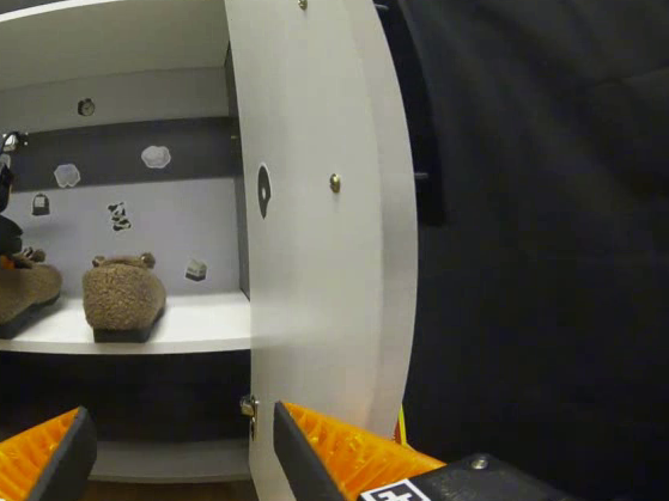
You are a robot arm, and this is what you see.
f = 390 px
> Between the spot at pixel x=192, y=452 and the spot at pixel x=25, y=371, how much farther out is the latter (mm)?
76 millimetres.
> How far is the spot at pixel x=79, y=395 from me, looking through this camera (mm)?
471 millimetres.
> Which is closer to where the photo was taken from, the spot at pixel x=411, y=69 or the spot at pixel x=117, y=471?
The spot at pixel x=117, y=471.
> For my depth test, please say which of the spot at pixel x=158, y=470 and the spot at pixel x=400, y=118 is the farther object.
The spot at pixel x=158, y=470.
